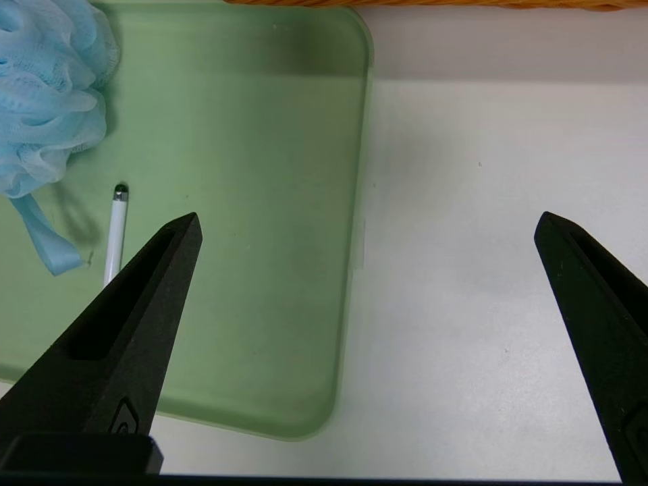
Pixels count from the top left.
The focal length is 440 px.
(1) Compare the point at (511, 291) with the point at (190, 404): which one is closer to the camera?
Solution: the point at (511, 291)
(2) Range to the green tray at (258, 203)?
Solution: approximately 28.1 cm
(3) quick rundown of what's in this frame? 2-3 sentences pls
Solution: A green tray sits on a white surface, holding a light-blue mesh bath sponge and a white pen-like stick with a dark tip. An orange-brown woven edge shows along the top, and two black gripper jaws come in from the left and right.
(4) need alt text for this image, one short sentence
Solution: Black gripper jaws over a white surface and a green tray holding a blue bath sponge and a white pen-like stick.
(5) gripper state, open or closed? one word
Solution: Open
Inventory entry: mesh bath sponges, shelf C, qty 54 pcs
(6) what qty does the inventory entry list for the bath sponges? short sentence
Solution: The entry lists 54 pcs.
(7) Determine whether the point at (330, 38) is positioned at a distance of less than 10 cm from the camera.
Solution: nope
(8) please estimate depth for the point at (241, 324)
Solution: approximately 28.8 cm
